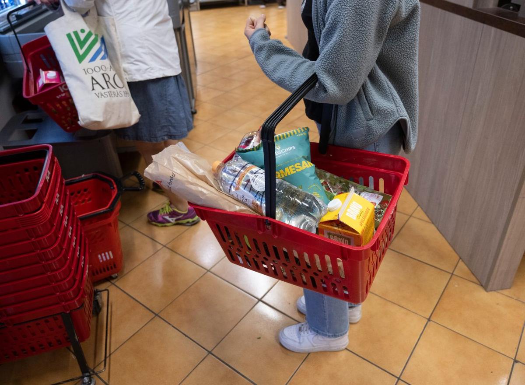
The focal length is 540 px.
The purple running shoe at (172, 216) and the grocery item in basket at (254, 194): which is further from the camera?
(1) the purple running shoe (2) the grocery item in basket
(1) the purple running shoe
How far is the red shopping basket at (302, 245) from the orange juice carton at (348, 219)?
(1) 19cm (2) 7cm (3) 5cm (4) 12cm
(4) 12cm
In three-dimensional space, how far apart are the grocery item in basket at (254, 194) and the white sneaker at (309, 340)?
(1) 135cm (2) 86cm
(2) 86cm
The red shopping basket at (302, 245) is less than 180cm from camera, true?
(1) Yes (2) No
(1) Yes
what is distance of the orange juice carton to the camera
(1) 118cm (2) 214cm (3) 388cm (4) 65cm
(1) 118cm
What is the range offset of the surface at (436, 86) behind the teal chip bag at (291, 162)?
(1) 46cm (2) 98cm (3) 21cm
(2) 98cm
